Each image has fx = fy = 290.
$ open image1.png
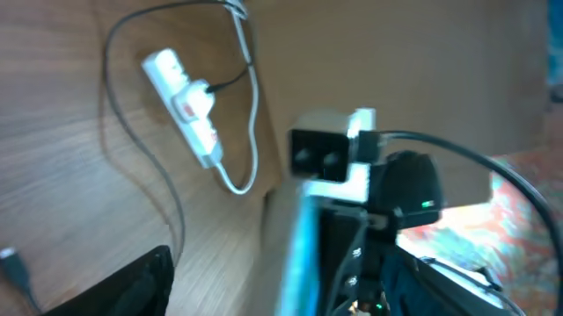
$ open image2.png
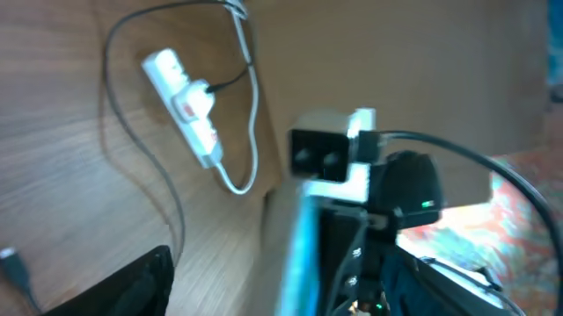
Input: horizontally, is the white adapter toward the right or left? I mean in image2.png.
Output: left
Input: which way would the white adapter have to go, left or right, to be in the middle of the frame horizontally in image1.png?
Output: right
